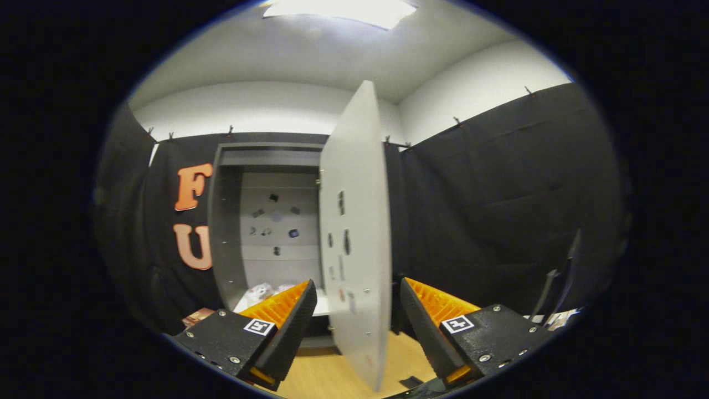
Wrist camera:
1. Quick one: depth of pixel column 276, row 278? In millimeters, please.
Roughly 674 mm from the viewpoint.
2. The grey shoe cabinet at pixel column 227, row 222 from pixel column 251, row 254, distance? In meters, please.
Around 0.226 m, point to point.
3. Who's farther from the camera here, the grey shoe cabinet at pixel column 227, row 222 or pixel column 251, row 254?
Pixel column 251, row 254 is farther.
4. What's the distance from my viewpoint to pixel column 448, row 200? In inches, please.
Estimated at 39.7 in.
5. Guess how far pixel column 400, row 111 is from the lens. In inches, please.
The camera is 80.9 in from pixel column 400, row 111.
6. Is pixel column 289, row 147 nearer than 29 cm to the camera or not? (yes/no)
no
